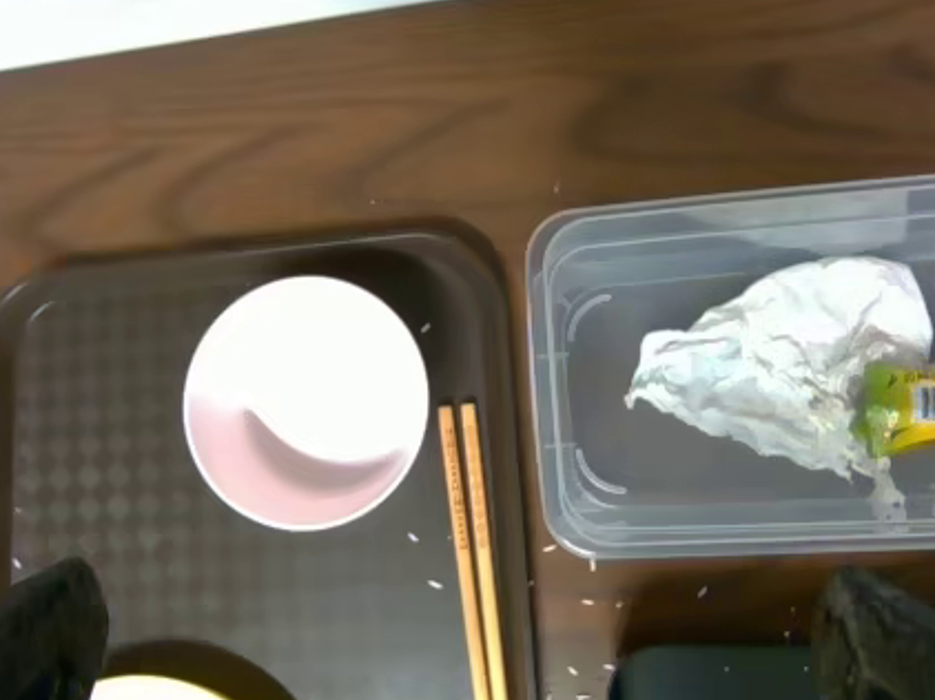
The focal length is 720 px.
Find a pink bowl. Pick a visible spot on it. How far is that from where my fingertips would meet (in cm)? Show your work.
Where the fingertips would meet: pixel (448, 626), depth ~ 9.5 cm
Pink bowl: pixel (306, 377), depth ~ 37.8 cm
Ahead = object depth - fingertip depth = 37.8 - 9.5 = 28.3 cm
Right of the fingertips ~ -7.5 cm
Down from the fingertips ~ -2.7 cm
Straight-line distance = sqrt(ahead**2 + right**2 + down**2) = sqrt(28.3**2 + (-7.5)**2 + (-2.7)**2) = 29.4 cm
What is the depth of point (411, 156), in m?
0.40
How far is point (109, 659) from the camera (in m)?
0.39
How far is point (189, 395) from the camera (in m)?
0.35
